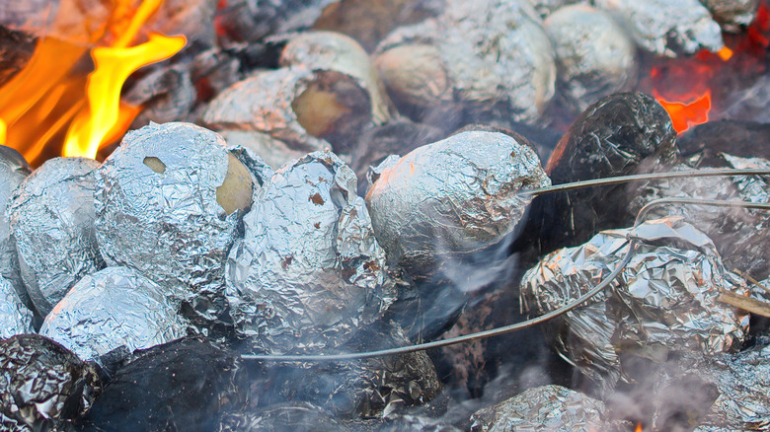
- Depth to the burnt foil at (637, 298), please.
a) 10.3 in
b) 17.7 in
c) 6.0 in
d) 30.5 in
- a
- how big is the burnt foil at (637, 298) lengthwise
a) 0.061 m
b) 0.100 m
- b
